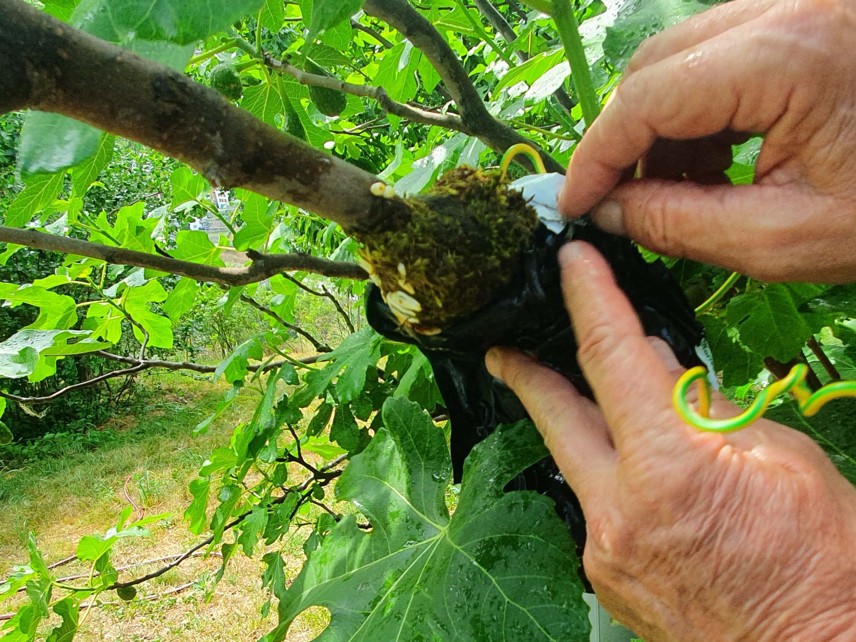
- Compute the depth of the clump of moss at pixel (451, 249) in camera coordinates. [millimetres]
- 261 millimetres
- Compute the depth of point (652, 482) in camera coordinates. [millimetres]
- 239 millimetres
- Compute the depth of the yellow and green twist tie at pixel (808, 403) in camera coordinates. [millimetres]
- 246 millimetres
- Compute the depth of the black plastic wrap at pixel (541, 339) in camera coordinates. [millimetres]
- 288 millimetres
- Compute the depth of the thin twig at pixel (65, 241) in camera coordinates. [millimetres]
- 265 millimetres
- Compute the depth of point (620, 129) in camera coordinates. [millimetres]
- 263 millimetres
